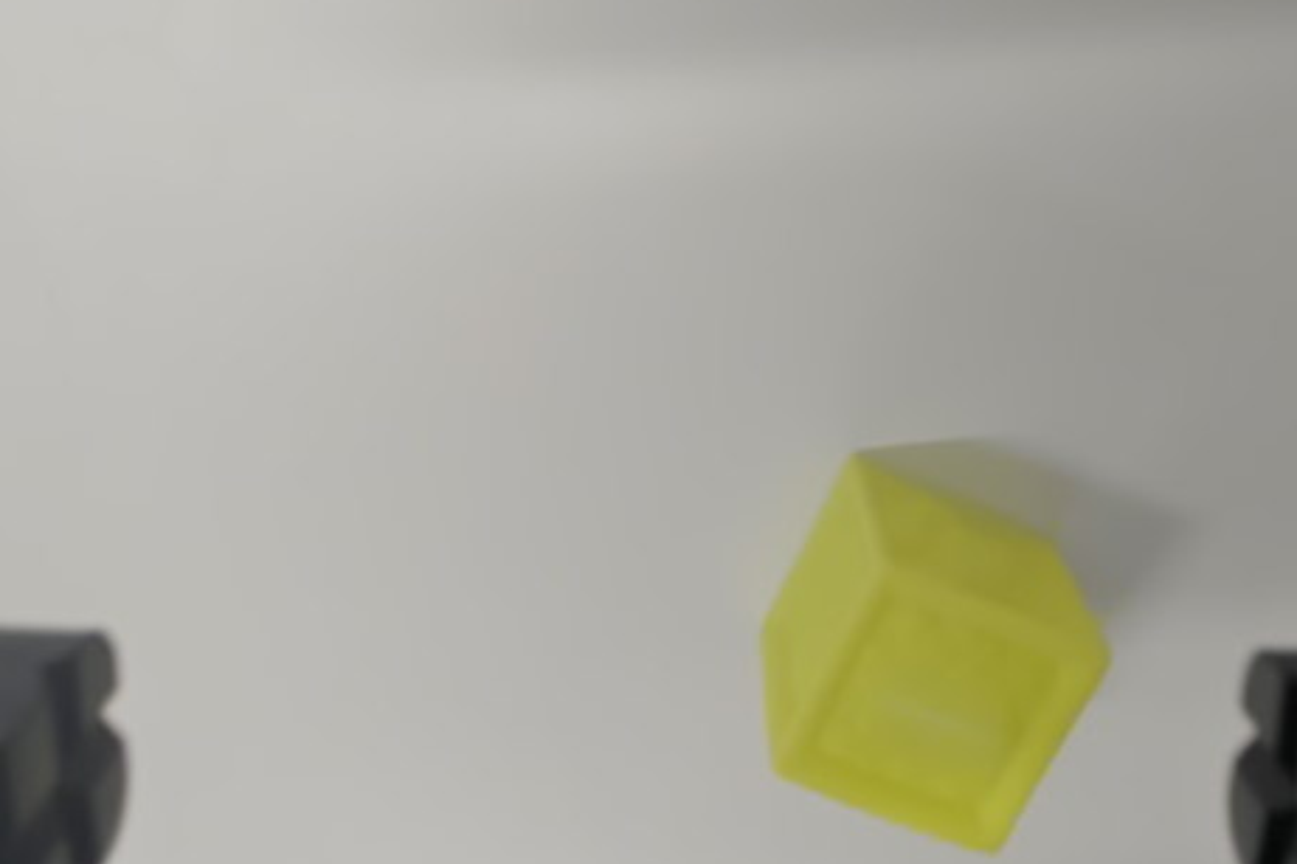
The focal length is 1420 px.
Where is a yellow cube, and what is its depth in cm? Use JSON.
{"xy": [935, 648], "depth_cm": 30.0}
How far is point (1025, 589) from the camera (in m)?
0.313
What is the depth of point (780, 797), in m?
0.373
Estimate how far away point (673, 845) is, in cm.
37.7
